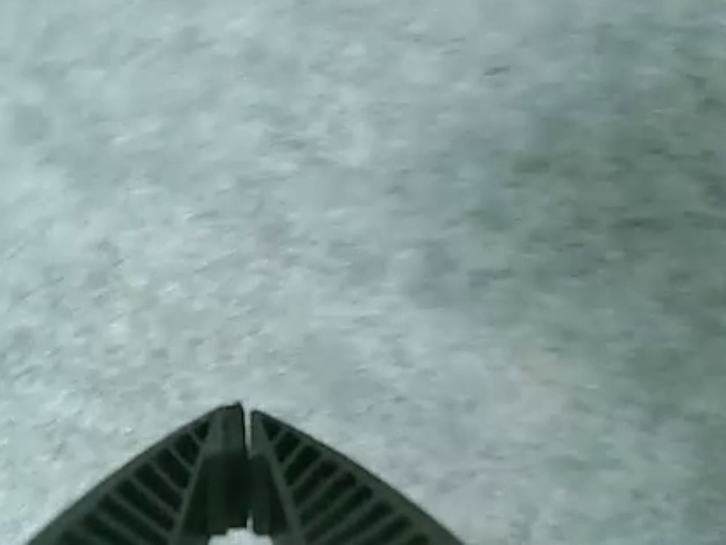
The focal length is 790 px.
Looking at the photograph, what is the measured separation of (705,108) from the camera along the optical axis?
0.796 ft

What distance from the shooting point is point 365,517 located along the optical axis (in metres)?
0.103

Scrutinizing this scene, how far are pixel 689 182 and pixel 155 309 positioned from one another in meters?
0.165

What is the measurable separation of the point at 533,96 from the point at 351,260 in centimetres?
7.2

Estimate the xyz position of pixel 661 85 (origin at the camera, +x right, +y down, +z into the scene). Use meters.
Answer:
(0.087, -0.054, 0.243)

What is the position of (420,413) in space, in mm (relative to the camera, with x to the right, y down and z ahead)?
(18, 43, 246)

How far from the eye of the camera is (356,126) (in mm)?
245

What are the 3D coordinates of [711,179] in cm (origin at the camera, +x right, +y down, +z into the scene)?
(10.1, -2.7, 24.3)

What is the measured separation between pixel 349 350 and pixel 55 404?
97 millimetres

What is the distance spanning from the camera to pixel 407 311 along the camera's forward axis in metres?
0.245

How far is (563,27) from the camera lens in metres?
0.243

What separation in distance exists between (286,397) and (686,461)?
12.1cm

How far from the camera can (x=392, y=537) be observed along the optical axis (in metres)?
0.099

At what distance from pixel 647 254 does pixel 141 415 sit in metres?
0.162

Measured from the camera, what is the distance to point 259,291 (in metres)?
0.246

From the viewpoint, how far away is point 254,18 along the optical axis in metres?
0.245

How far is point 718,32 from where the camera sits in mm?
242

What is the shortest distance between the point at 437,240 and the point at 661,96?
7.6cm
